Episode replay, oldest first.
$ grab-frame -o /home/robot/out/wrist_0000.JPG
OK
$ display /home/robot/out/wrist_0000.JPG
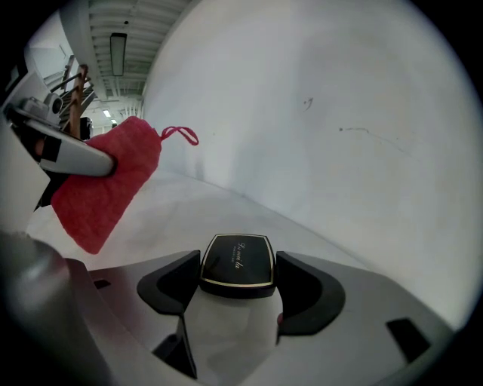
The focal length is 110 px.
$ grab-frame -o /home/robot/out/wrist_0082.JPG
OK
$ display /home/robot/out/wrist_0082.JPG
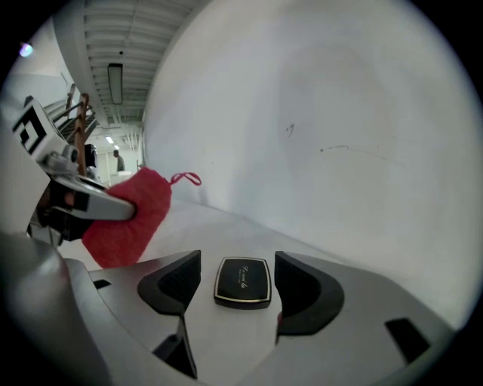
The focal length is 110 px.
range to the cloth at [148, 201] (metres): 0.12
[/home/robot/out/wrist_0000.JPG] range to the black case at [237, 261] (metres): 0.10
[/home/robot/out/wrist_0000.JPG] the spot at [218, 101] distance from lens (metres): 0.26
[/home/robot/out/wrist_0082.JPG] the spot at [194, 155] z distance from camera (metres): 0.43
